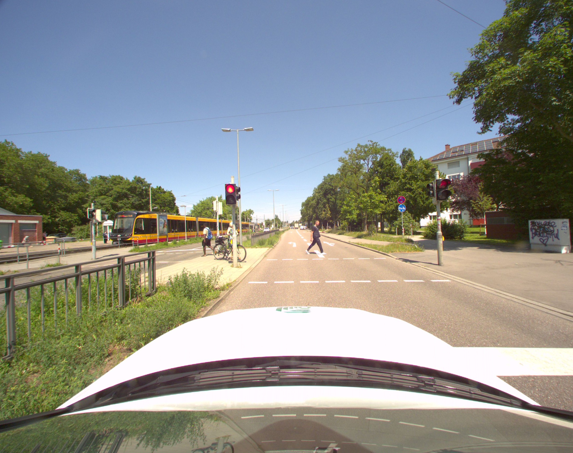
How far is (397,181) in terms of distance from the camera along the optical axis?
3649 centimetres

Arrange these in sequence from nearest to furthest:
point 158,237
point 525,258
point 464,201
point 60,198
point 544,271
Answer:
1. point 544,271
2. point 525,258
3. point 158,237
4. point 464,201
5. point 60,198

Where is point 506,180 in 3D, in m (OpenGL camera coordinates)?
(11.44, 2.34, -11.34)

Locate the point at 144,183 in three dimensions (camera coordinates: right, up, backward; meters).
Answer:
(-37.37, 10.46, -55.06)

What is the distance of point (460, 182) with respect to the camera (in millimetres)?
30016

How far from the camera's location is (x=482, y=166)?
486 inches

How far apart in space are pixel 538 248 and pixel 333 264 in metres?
9.48

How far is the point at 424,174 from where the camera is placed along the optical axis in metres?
29.4

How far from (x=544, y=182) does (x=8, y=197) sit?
74.0m

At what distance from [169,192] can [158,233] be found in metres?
63.1

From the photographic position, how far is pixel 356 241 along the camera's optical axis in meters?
18.5

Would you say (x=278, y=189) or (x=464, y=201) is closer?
(x=464, y=201)

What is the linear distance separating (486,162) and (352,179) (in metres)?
19.9

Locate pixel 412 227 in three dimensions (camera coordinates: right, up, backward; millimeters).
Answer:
(14751, -305, -25941)

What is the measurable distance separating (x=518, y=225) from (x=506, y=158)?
13.1 ft

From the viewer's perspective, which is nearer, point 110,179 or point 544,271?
point 544,271

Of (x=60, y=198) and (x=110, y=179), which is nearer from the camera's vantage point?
(x=110, y=179)

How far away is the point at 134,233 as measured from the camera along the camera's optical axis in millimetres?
19900

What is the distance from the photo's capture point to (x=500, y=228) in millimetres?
17025

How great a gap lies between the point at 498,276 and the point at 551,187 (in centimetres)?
790

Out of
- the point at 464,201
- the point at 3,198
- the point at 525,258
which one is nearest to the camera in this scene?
the point at 525,258

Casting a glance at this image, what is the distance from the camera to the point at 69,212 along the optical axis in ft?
206

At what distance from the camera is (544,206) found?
1134 centimetres
